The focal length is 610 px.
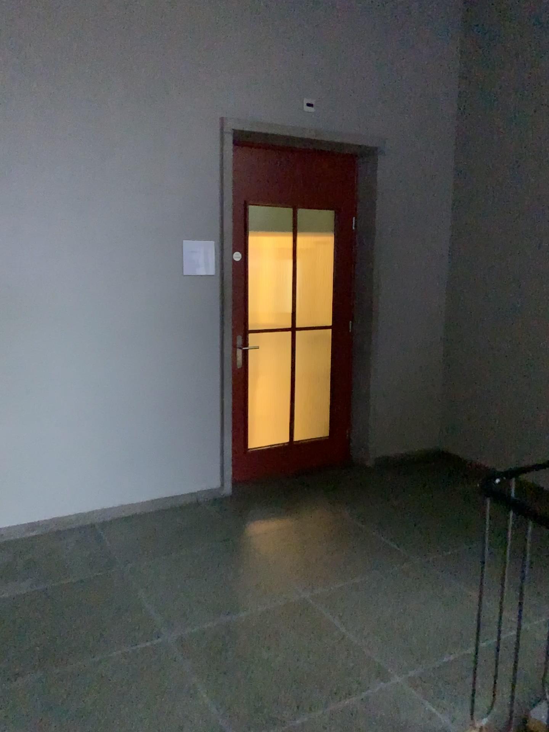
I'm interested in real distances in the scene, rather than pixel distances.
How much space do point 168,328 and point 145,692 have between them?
83.0 inches

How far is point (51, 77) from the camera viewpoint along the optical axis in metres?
3.25

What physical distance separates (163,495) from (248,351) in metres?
1.13

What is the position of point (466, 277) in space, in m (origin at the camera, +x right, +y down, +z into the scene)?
(1.49, -0.62, 4.70)

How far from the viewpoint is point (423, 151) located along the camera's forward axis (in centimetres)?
458

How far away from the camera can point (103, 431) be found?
3.67 m

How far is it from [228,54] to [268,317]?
170 centimetres

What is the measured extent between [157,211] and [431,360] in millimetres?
2502

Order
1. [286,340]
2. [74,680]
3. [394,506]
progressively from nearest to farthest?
[74,680], [394,506], [286,340]

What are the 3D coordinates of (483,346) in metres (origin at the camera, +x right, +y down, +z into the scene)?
(1.58, -0.09, 4.58)

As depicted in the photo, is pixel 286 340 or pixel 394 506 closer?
pixel 394 506

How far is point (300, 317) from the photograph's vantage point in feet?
14.6

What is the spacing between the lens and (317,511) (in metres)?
3.90

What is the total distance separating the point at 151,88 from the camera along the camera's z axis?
11.6ft

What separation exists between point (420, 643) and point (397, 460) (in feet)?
7.82

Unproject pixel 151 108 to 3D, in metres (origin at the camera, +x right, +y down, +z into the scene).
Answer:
(-0.71, -1.45, 3.54)

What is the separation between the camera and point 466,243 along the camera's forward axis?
4672mm

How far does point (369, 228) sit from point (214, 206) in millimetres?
1223

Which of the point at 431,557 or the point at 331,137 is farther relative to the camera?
the point at 331,137

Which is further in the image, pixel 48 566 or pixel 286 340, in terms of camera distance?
pixel 286 340

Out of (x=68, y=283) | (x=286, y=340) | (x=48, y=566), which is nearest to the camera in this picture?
(x=48, y=566)

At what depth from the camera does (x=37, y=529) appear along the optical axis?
11.5 ft

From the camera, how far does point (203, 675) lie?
7.62 ft
